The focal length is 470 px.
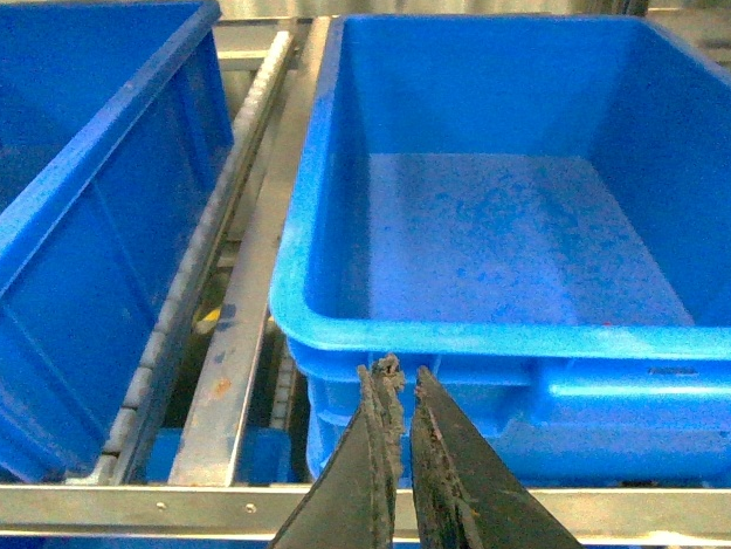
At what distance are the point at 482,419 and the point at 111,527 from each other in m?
0.28

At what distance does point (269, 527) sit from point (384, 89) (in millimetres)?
474

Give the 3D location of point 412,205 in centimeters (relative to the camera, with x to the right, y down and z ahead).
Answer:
(5.3, -7.9, 53.4)

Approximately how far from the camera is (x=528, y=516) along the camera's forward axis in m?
0.06

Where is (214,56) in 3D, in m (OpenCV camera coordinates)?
(-0.176, -0.255, 0.544)

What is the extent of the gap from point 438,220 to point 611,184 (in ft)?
0.71

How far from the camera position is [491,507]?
63 millimetres

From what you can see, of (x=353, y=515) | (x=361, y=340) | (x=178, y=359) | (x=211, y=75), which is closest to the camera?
(x=353, y=515)

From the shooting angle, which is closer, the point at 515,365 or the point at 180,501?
the point at 515,365

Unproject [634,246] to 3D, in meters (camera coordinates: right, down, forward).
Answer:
(0.278, -0.029, 0.478)

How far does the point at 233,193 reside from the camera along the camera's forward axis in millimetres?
577

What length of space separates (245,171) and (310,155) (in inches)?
14.16

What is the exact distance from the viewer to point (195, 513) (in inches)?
12.18

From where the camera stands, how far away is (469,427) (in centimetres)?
7.9

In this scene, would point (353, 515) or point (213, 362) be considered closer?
point (353, 515)

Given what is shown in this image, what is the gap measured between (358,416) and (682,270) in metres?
0.44

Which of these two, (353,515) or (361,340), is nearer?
(353,515)

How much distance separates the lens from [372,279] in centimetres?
44.6

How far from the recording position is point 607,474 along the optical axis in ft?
0.94

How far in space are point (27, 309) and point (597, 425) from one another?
0.963 feet

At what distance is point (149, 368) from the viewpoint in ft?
1.26

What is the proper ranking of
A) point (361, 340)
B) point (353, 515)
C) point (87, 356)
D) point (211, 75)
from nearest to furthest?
point (353, 515)
point (361, 340)
point (87, 356)
point (211, 75)

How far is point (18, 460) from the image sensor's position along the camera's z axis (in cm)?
28.0
